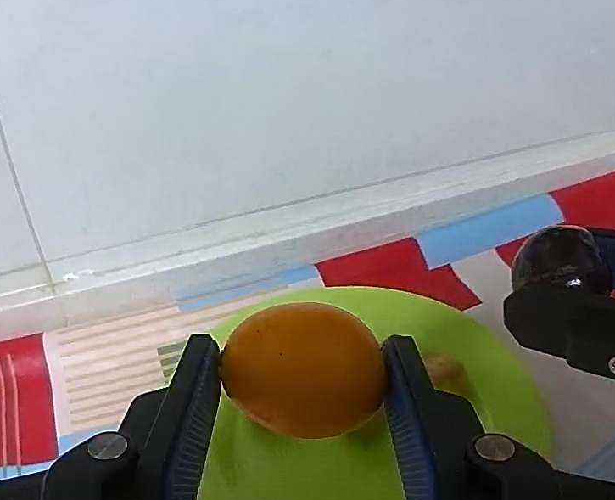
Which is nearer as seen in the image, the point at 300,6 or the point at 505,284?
the point at 300,6

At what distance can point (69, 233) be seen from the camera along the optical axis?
325mm

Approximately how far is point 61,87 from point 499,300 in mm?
336

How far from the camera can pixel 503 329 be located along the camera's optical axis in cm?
35.2

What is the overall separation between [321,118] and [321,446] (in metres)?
0.213

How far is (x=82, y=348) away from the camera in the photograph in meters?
0.329

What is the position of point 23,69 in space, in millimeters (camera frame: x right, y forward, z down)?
(-163, 254, -101)

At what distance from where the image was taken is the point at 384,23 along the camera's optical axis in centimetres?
32.7

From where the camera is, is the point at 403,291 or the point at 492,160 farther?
the point at 492,160

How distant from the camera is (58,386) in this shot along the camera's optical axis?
0.310 metres

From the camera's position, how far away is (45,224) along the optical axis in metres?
0.313

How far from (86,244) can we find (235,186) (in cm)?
11.1

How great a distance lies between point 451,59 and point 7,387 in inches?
15.57

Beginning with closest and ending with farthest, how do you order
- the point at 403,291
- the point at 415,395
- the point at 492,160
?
the point at 415,395
the point at 403,291
the point at 492,160

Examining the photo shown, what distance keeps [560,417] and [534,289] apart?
8.51 inches

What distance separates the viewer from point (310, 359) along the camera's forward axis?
0.110 meters

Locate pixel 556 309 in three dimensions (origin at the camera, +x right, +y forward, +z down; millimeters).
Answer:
(61, 117, 15)

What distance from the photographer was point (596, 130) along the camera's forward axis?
47.8 cm

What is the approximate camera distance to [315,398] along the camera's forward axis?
10.8 cm

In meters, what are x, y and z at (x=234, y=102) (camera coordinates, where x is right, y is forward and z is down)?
(-0.046, 0.320, -0.093)

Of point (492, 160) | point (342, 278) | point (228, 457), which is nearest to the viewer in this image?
point (228, 457)

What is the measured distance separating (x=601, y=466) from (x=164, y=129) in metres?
0.338
